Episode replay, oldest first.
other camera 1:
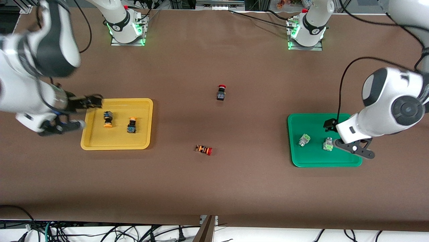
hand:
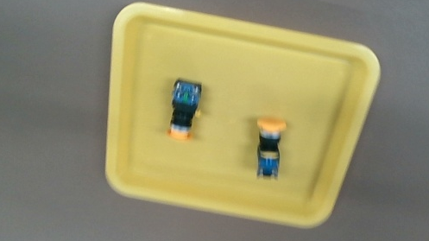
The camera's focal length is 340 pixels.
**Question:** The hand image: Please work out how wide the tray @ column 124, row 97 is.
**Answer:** 33.7 centimeters

